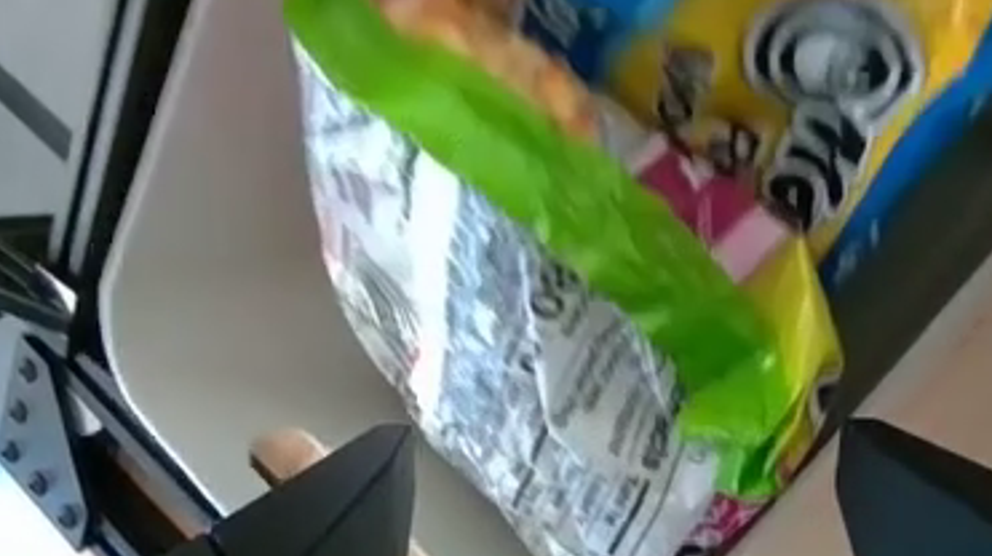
Question: How close are the fingertips to the green-and-silver snack bag at pixel column 541, row 324, distance-wise (m)? Leave out the unit.
Answer: 0.024

Question: Does pointing the jaws straight at the yellow-and-blue packet at pixel column 808, row 1 require an upward or a downward shift in the gripper camera image?
Answer: up

Question: How far forward must the end effector still travel before its fingertips draw level with the yellow-and-blue packet at pixel column 808, row 1 (m)? Leave out the unit.
Answer: 0.016

Question: What lateral correction lines the TCP up with the yellow-and-blue packet at pixel column 808, row 1 (m)?
Answer: right 0.022

